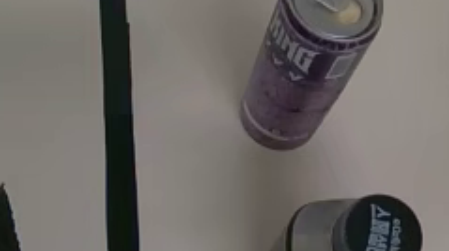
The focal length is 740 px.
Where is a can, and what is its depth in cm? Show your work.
Position in the image: (325, 23)
Edge pixels: (266, 33), (350, 74)
Apparent size = √((350 - 266)² + (74 - 33)²) = 93 px
True size ≈ 5.3 cm
Distance = focal length × true size / apparent size = 740 × 5.3 / 93 = 42.2 cm
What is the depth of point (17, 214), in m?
0.46
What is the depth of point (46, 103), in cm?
49.2
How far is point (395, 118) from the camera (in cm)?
55.8
